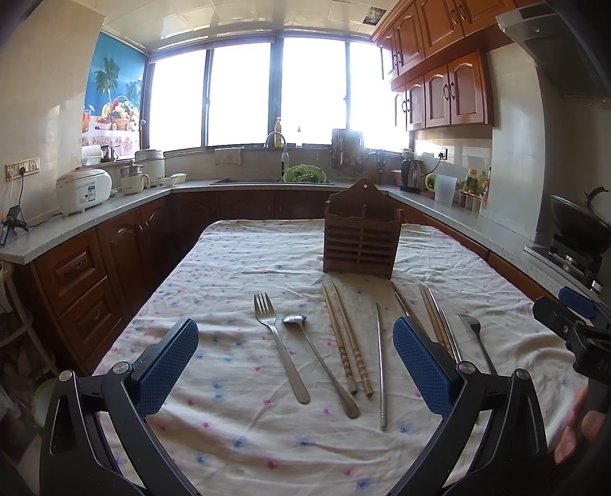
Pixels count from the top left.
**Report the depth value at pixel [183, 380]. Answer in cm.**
roughly 21 centimetres

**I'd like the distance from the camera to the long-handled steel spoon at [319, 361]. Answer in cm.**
roughly 25 centimetres

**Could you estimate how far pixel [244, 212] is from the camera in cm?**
roughly 143 centimetres

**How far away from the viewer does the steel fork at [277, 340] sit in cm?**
roughly 28 centimetres

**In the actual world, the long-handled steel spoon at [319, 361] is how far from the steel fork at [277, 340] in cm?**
roughly 6 centimetres

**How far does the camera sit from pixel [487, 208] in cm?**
roughly 83 centimetres

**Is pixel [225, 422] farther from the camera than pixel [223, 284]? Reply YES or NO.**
NO

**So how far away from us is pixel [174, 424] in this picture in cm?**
roughly 15 centimetres

